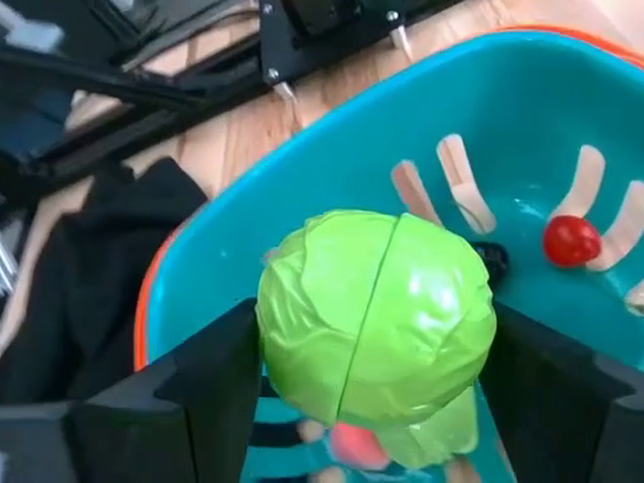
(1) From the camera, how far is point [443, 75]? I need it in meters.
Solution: 0.19 meters
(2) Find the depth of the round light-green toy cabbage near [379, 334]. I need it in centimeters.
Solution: 8 centimeters
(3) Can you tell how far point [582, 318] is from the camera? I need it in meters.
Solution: 0.20 meters
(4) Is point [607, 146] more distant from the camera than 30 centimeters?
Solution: No
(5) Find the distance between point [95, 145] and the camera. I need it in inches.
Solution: 18 inches
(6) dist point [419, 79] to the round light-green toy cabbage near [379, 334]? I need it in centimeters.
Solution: 14 centimeters
